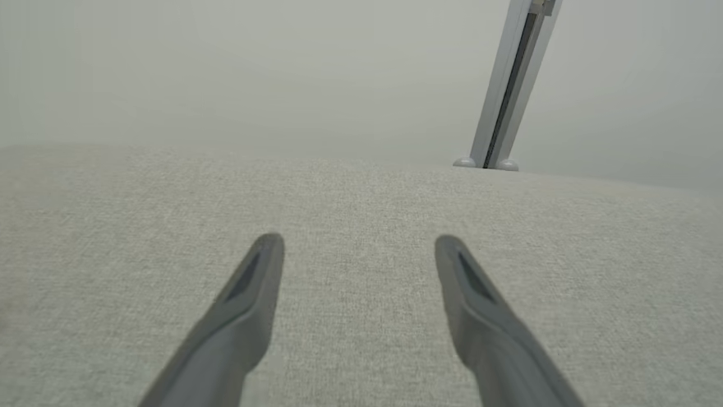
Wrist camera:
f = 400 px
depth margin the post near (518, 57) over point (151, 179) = 12.1 inches
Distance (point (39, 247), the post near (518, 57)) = 24.5 inches
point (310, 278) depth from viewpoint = 8.6 inches
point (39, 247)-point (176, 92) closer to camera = point (39, 247)
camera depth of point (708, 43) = 22.4 inches
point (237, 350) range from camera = 3.0 inches
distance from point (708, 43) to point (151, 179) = 29.7 inches
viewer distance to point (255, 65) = 23.1 inches
